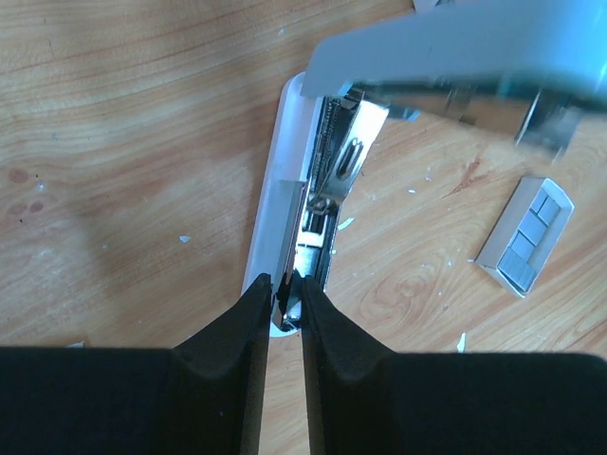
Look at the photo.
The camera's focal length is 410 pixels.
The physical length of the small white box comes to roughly 6.0 cm.
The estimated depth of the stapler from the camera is 6.6 cm.
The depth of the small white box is 21.5 cm.
